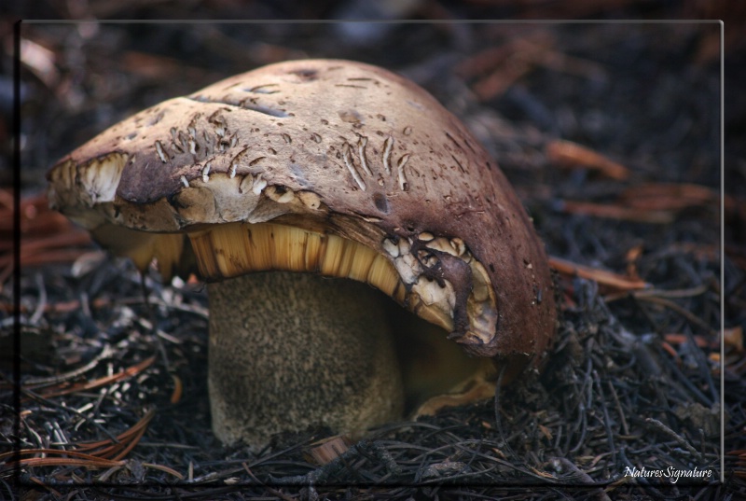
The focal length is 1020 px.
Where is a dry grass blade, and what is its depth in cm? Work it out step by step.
Pixel: (101, 380)
Edges: (42, 396), (155, 360)
Size in the image = sqrt((155 - 42)^2 + (396 - 360)^2) = 119 px
Physical size ≈ 3.0 cm
Distance = focal length * physical size / size in the image = 1020 * 3.0 / 119 = 25.7 cm
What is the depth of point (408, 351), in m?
0.249
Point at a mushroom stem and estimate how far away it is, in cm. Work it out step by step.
Pixel: (299, 355)
Edges: (210, 348), (396, 365)
Size in the image = sqrt((396 - 210)^2 + (365 - 348)^2) = 187 px
Physical size ≈ 4.4 cm
Distance = focal length * physical size / size in the image = 1020 * 4.4 / 187 = 24.0 cm
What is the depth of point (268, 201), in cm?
19.8
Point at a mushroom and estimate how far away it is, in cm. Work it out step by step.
Pixel: (316, 228)
Edges: (85, 146), (551, 336)
Size in the image = sqrt((551 - 85)^2 + (336 - 146)^2) = 503 px
Physical size ≈ 10.6 cm
Distance = focal length * physical size / size in the image = 1020 * 10.6 / 503 = 21.5 cm
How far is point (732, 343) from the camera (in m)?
0.274
